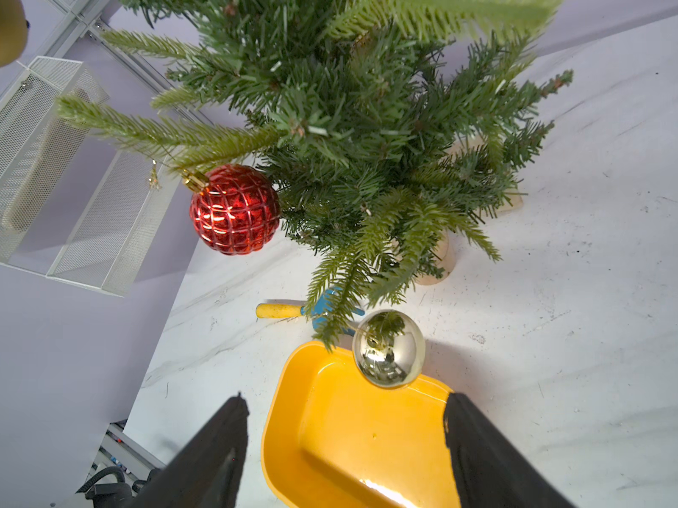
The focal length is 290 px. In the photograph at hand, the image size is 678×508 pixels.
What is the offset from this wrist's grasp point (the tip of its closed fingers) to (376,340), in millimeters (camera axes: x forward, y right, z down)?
(116, 26, 10)

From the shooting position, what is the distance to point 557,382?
29.8cm

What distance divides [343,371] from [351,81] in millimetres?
372

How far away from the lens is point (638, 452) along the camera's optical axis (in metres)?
0.253

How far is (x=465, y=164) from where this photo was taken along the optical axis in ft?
0.650

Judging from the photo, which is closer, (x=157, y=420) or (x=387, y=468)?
(x=387, y=468)

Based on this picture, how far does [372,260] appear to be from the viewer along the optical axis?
178mm

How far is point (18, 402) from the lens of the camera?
21.38 inches

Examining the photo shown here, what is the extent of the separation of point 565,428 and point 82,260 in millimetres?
793

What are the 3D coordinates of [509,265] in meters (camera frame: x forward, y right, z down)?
(0.364, 0.219, 0.014)

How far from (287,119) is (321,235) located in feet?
0.339

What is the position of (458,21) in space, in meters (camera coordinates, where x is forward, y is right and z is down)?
(0.102, 0.044, -0.080)

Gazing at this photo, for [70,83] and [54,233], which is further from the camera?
[54,233]

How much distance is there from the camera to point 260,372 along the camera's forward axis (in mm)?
503

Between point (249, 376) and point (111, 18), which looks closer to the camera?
point (249, 376)

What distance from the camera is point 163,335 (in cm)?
69.6

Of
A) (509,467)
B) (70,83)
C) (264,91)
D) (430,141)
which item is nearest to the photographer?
(509,467)

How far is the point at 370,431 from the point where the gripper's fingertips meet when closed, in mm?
325

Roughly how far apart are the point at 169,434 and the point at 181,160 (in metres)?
0.591

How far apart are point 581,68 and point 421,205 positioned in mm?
438

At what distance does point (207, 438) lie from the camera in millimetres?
75

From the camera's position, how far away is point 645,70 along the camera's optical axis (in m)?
0.367

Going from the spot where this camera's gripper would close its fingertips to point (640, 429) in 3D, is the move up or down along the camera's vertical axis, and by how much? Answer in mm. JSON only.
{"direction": "down", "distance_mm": 100}

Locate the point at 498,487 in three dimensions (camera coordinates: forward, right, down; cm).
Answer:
(6.5, 3.6, 4.9)

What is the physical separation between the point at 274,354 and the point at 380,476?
9.45 inches

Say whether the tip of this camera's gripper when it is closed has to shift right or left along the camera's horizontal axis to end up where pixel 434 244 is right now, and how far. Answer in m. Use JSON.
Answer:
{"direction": "right", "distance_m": 0.059}

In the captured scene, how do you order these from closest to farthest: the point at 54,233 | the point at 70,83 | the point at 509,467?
1. the point at 509,467
2. the point at 70,83
3. the point at 54,233
